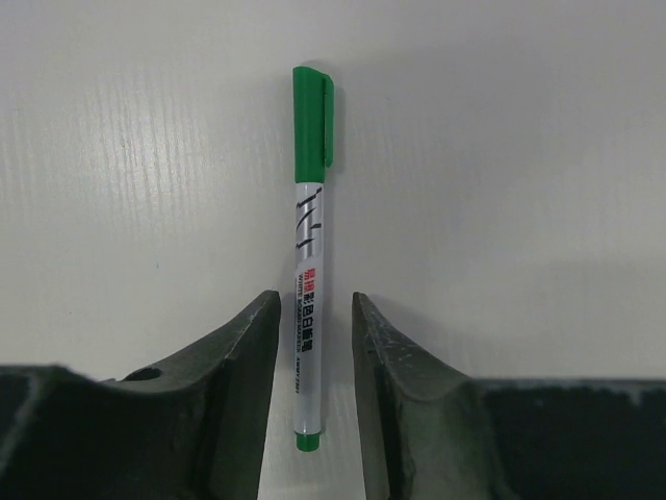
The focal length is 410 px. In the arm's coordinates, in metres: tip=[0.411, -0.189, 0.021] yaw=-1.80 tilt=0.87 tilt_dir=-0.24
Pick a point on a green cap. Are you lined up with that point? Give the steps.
Green cap: pixel (313, 85)
Spot straight below the gripper: (335, 301)
Offset right in the picture ≈ -0.008 m
Offset up in the picture ≈ 0.078 m
Picture right, in the arm's axes = (cos(yaw), sin(yaw)) = (cos(-1.80), sin(-1.80)) = (-0.227, -0.974)
Picture up, in the arm's axes = (-sin(yaw), cos(yaw)) = (0.974, -0.227)
Move = offset right × picture right + offset up × picture up = -0.008 × (-0.227, -0.974) + 0.078 × (0.974, -0.227) = (0.078, -0.010) m
New position = tip + move = (0.411, -0.189) + (0.078, -0.010) = (0.489, -0.199) m
Length of the move = √(0.078² + (-0.010)²) = 0.079 m
Lined up (within 0.02 m)? 0.079 ≥ 0.02, so no
